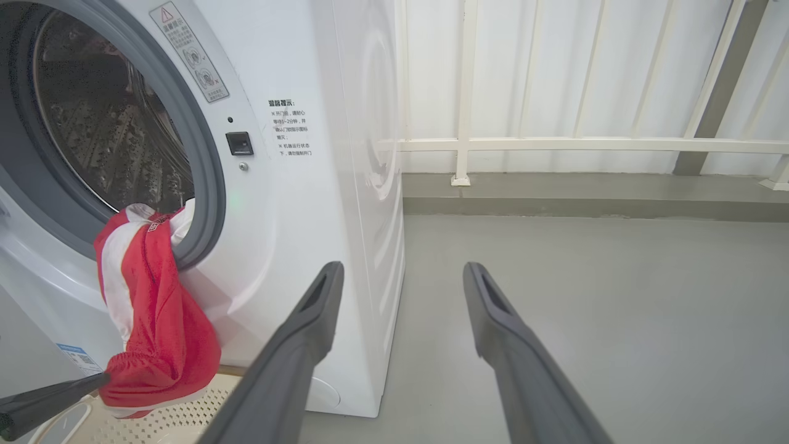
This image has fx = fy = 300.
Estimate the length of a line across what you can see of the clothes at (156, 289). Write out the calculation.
Actual size ≈ 25.2 cm
Endpoints: (154, 210), (160, 407)
Size in the image = √((160 − 154)² + (407 − 210)²) = 197 px
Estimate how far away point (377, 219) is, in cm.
44.2
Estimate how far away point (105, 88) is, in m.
0.531
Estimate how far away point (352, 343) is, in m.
0.384
